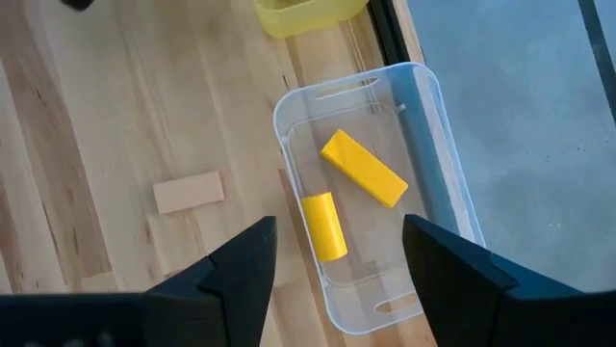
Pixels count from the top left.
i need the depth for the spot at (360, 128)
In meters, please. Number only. 0.332
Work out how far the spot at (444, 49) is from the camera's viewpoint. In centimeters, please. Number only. 125.1
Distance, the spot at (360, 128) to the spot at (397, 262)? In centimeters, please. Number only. 14.7
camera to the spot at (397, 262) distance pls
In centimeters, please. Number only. 33.0
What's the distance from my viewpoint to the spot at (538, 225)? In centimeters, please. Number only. 126.6
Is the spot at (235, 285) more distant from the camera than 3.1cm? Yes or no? yes
